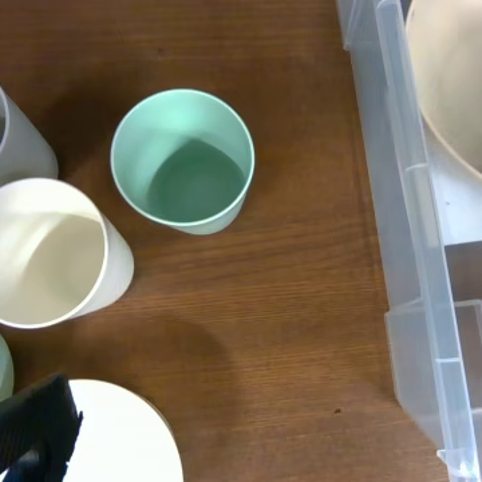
Q: Sweeping upward from the bottom border of the picture, would the green cup at (181, 146) be reached before the white cup at (43, 256)?
A: No.
Q: If something struck the white cup at (43, 256) on its left as seen in the photo, would the white cup at (43, 256) move toward the edge or the middle of the frame?
A: The middle.
Q: Which side edge, left or right, would the white cup at (43, 256) leave the frame through if it took the shortest horizontal path out?
A: Left.
Q: If this image is rotated 90 degrees counterclockwise, would the green cup at (181, 146) end up above or below the gripper?
A: Below.
